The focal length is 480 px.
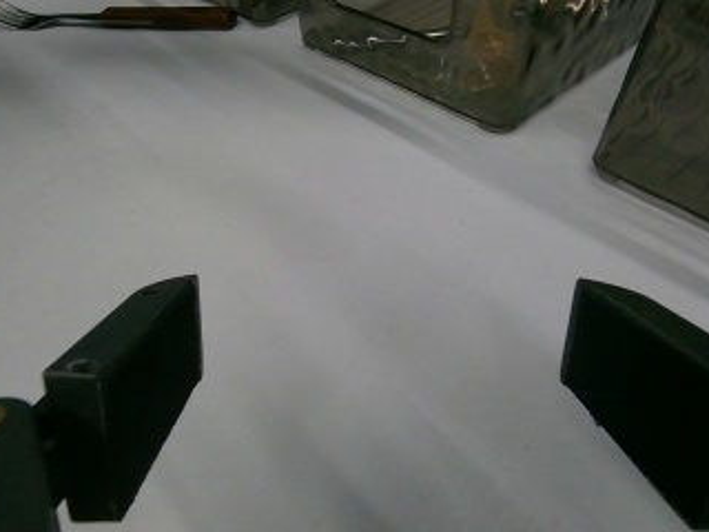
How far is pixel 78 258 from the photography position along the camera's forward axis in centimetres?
18.5

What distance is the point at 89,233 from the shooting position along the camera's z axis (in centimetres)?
19.4

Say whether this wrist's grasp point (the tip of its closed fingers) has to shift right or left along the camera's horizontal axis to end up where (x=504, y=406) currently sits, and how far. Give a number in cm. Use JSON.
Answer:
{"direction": "right", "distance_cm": 3.8}

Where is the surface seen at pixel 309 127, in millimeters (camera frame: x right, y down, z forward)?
(-22, -68, 234)

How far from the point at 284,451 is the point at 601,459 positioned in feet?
0.27

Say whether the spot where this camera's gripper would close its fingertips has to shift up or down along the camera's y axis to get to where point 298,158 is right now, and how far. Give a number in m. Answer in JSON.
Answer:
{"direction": "up", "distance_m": 0.055}

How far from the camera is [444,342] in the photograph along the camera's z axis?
152mm

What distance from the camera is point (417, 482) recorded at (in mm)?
125

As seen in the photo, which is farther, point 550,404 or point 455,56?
point 455,56

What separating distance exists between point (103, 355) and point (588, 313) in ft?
0.27

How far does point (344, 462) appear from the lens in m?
0.13

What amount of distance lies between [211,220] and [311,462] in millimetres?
107

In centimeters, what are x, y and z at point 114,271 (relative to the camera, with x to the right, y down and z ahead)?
(-9.2, 0.2, 17.9)

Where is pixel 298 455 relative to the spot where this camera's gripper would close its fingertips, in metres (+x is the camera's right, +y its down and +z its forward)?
(-0.020, 0.045, 0.018)

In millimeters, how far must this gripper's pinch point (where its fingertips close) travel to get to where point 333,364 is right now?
45

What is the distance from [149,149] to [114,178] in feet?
0.08

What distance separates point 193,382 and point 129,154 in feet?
0.58

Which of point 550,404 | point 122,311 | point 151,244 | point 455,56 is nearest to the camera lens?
point 122,311

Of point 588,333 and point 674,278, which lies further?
point 674,278

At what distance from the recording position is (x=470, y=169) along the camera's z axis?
0.21m

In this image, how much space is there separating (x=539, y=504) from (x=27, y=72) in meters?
0.36

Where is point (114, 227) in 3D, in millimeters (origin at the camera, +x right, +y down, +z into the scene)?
(-100, -16, 196)

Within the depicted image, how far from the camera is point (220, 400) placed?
143mm

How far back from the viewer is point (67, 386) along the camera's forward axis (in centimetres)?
6.0

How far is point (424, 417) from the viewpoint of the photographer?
136 mm

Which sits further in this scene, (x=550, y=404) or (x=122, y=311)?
(x=550, y=404)

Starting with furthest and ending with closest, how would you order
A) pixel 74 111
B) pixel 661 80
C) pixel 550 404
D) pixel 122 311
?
pixel 74 111, pixel 661 80, pixel 550 404, pixel 122 311
